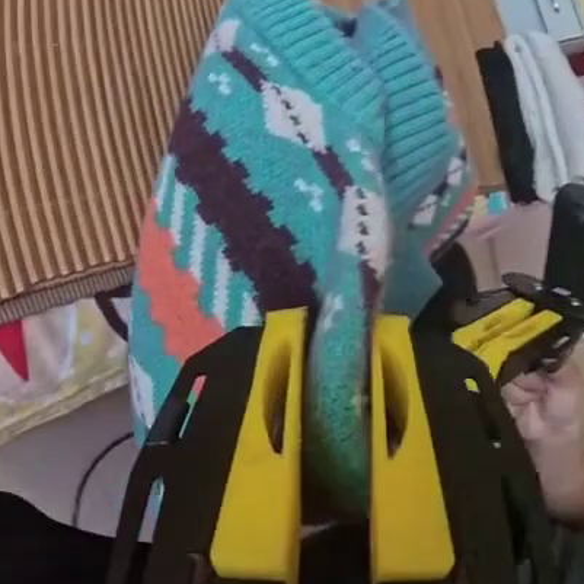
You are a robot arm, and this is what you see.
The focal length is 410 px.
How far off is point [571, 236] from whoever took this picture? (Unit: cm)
23.3 cm.
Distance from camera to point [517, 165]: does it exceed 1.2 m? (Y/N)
N.
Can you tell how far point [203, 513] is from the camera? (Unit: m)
0.068 m.
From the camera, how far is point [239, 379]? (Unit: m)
0.096 m.
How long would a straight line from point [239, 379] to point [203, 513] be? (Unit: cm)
3.5 cm.
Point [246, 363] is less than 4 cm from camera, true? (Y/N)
N.
